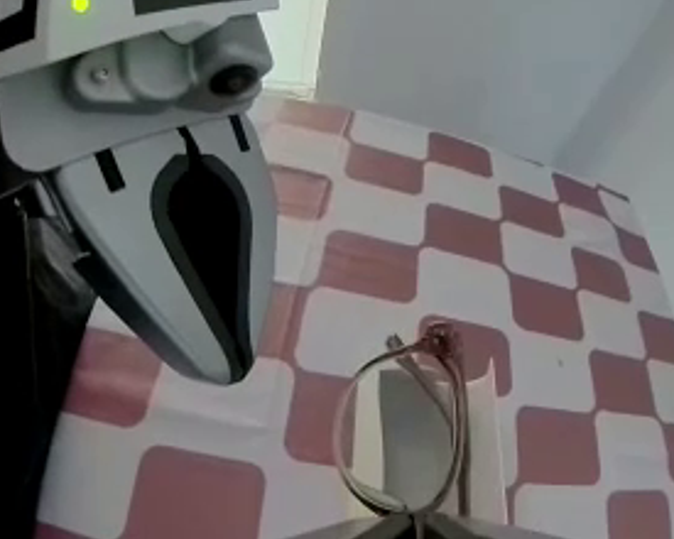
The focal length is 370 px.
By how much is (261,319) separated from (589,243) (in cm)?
40.6

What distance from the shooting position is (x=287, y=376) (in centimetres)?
26.0

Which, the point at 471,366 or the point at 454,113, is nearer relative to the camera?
the point at 471,366

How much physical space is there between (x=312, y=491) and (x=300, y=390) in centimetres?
7.0

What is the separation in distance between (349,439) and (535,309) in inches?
8.47

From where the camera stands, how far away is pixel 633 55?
0.998 meters

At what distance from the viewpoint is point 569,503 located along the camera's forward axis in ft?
0.699

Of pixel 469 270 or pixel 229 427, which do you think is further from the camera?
pixel 469 270

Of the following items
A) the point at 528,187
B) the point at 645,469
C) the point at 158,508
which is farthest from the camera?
the point at 528,187

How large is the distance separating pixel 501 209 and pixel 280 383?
30.3 cm

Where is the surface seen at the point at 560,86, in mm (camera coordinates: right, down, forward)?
(802, -726, 1192)

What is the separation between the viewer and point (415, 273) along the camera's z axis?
0.325 m

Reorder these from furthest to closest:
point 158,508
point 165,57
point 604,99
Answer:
point 604,99, point 158,508, point 165,57

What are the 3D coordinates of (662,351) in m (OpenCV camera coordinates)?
(0.360, 0.082, 0.306)

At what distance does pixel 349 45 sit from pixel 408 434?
1294 millimetres

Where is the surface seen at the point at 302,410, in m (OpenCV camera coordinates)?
(-0.026, 0.096, 0.247)

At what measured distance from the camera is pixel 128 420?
23.2cm

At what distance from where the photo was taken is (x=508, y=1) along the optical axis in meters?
0.990

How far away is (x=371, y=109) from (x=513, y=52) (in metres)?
0.552

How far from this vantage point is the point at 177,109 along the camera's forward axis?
133 millimetres

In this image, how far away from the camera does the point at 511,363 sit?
281 mm

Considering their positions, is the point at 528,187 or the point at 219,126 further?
the point at 528,187

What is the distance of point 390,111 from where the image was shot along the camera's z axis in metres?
1.385
